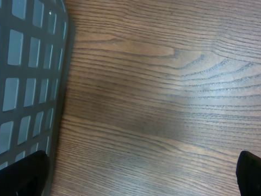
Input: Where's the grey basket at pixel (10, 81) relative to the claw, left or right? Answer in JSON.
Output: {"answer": "left"}
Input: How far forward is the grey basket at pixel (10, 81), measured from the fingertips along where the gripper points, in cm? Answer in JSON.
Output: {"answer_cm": 6.0}
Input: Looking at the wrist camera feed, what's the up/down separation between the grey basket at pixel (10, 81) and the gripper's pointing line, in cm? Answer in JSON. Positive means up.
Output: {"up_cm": 2.3}
